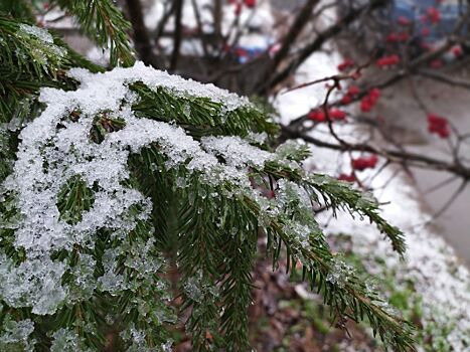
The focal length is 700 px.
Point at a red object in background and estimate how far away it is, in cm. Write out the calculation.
Location: (331, 115)
Endpoints: (308, 116), (346, 114)
Size in the image = sqrt((346 - 308)^2 + (116 - 114)^2) = 38 px
Physical size: about 5.5 cm
Depth = focal length * physical size / size in the image = 700 * 5.5 / 38 = 101.3 cm
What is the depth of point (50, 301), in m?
0.45
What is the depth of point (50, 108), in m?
0.49
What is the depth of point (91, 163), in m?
0.47
